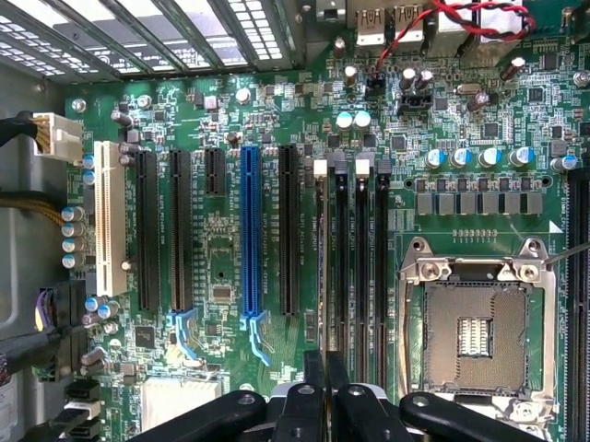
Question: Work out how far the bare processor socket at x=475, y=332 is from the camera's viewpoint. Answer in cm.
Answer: 19 centimeters from the camera.

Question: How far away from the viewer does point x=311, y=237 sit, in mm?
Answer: The depth is 197 millimeters.

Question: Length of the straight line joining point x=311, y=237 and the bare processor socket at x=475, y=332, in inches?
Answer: I get 4 inches.

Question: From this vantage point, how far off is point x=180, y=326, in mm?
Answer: Around 195 millimeters.

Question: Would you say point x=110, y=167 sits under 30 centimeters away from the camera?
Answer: yep

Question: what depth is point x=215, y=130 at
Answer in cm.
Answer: Its depth is about 20 centimeters.

